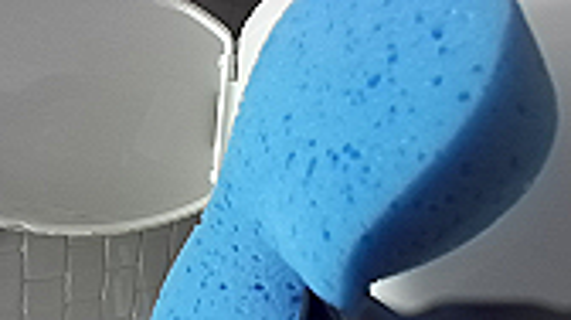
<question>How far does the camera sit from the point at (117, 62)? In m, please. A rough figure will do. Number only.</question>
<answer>0.42</answer>
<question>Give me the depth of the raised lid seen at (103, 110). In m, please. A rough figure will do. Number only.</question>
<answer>0.42</answer>
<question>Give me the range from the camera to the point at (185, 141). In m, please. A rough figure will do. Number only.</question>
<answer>0.47</answer>
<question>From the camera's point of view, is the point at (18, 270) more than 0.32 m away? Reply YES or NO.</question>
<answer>YES.</answer>
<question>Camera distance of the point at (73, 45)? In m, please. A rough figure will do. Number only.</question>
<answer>0.39</answer>
